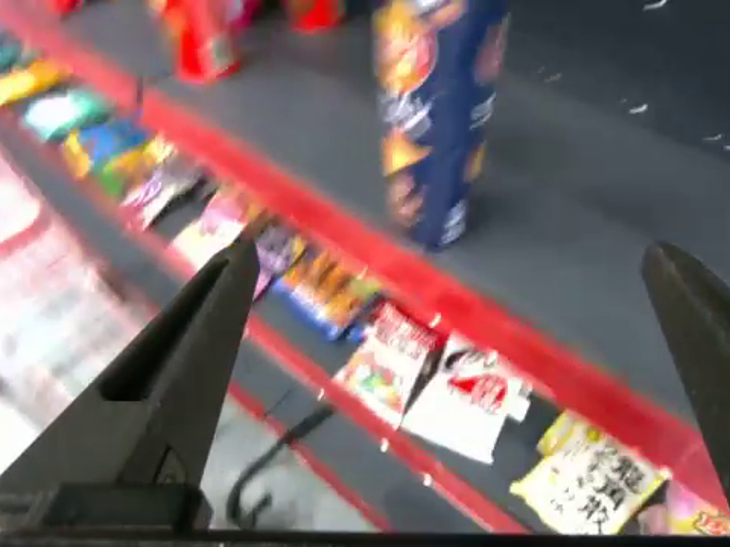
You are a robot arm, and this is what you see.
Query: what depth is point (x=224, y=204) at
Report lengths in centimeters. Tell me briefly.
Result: The camera sees point (x=224, y=204) at a depth of 99.8 cm.
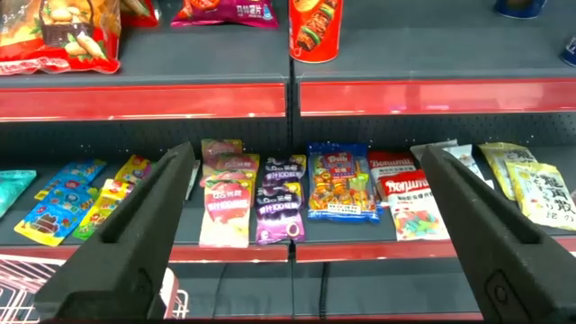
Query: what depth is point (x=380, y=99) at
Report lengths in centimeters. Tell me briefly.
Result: The camera sees point (x=380, y=99) at a depth of 34.4 cm.
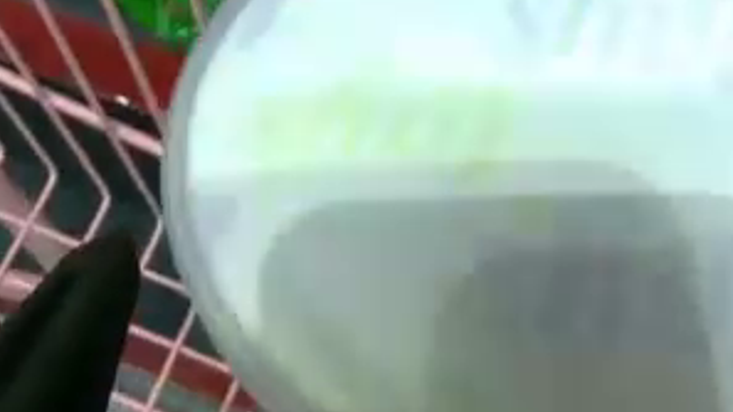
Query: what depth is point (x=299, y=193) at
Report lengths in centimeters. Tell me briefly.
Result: The camera sees point (x=299, y=193) at a depth of 6.4 cm.
